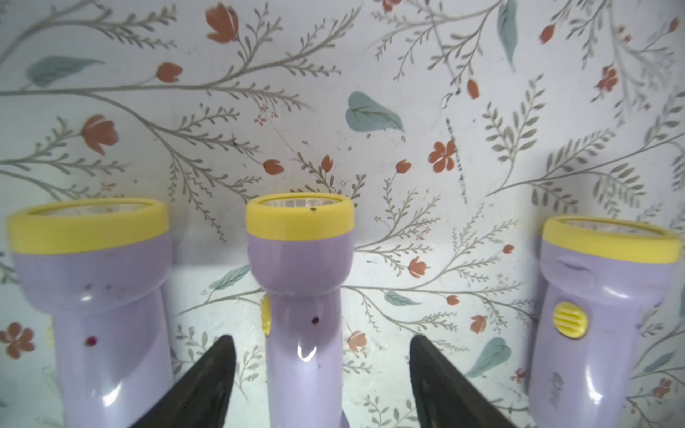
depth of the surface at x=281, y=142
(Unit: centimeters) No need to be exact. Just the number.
12
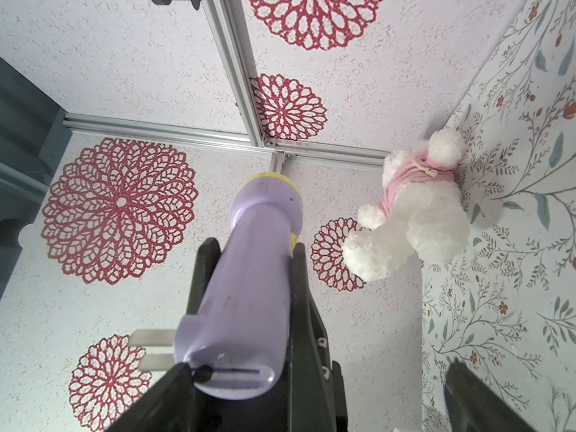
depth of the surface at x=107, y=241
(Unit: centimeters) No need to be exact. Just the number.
75
